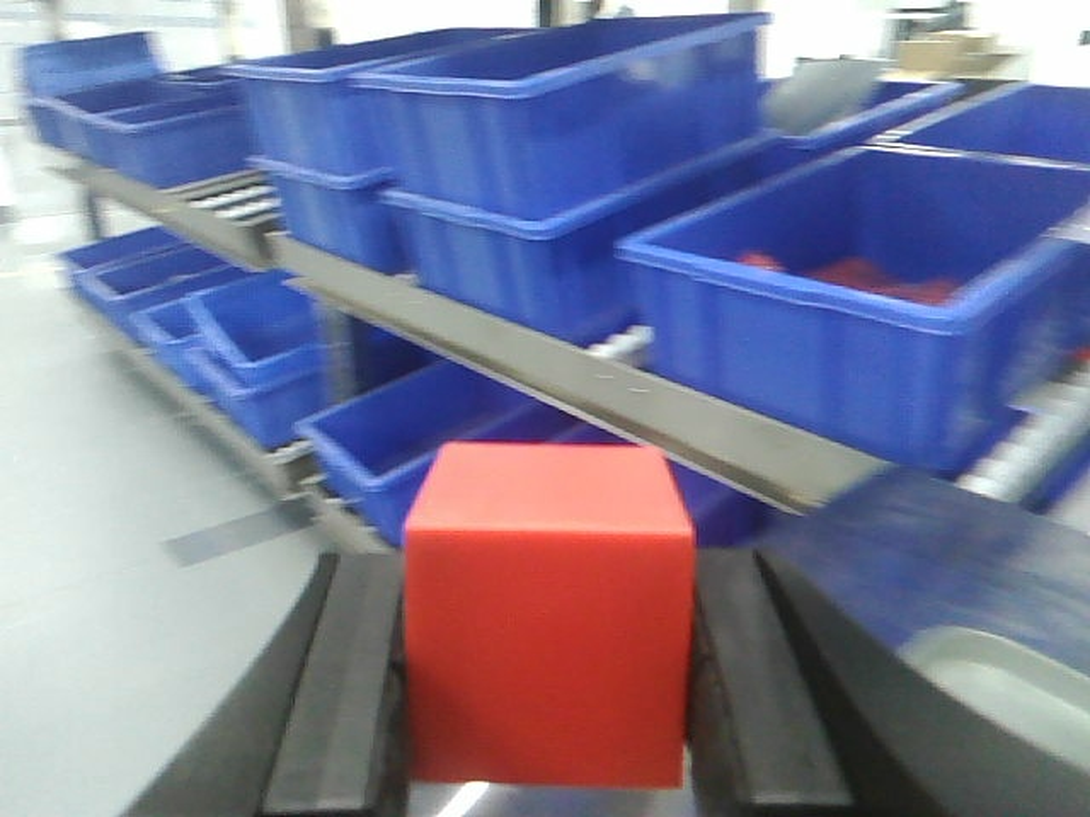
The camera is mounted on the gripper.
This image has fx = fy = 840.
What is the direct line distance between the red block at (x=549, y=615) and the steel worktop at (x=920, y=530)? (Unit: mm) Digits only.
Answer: 630
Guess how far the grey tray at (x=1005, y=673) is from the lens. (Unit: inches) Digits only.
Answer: 18.2
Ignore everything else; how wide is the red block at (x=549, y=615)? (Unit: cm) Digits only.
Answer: 3.5
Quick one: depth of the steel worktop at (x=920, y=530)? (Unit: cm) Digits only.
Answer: 65.3
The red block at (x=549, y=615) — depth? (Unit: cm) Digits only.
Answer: 10.2
